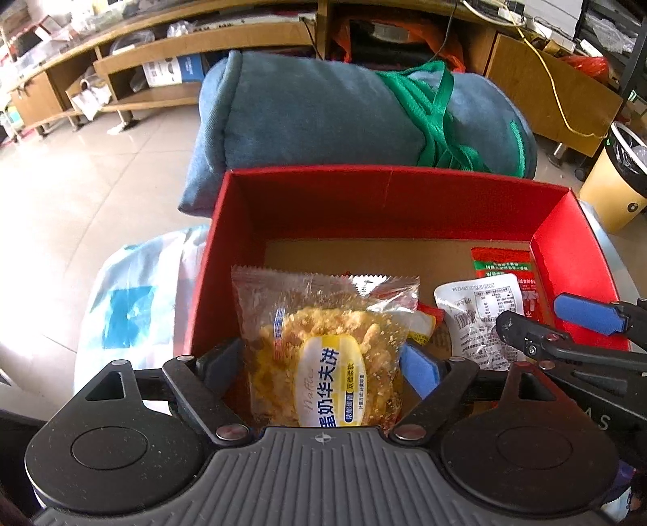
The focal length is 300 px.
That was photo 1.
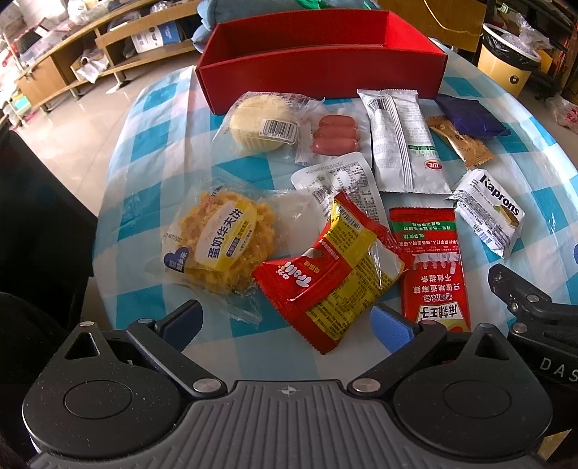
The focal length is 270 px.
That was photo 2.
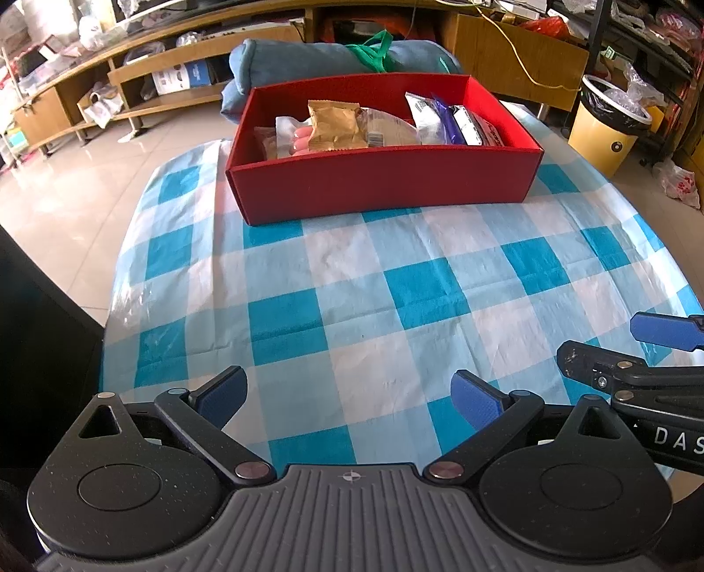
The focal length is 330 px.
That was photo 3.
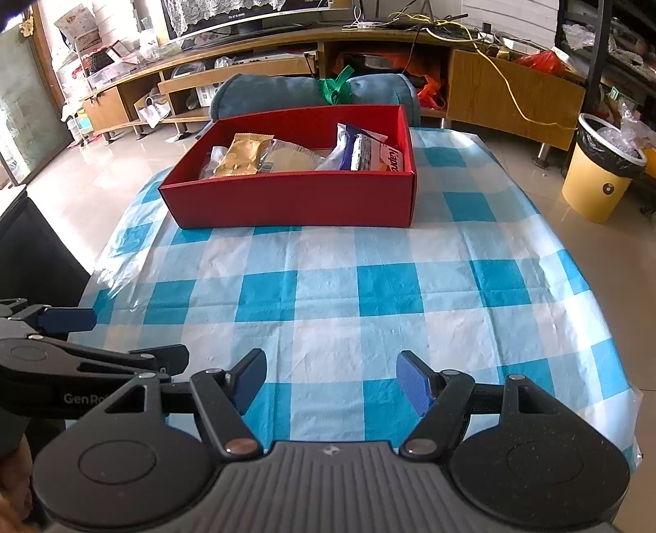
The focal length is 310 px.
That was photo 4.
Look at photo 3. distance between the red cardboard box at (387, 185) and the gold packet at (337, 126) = 0.072 m
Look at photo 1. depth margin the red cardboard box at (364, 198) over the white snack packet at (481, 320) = 0.028 m
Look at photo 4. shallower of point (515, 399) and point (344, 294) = point (515, 399)
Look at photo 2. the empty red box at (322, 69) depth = 0.243 m
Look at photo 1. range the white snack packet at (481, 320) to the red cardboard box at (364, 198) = 0.120 m
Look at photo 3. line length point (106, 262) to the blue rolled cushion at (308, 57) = 0.646 m
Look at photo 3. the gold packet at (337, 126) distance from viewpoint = 0.267 m
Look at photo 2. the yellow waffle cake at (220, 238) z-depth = 0.184 m
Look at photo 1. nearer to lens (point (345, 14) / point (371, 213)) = point (371, 213)
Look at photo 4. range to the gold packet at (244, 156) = 0.315 m
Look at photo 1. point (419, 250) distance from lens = 0.238 m
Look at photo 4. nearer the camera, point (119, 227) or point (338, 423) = point (338, 423)
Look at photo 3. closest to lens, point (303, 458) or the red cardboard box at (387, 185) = point (303, 458)
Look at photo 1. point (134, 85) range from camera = 0.712 m
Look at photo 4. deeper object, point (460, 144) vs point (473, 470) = point (460, 144)
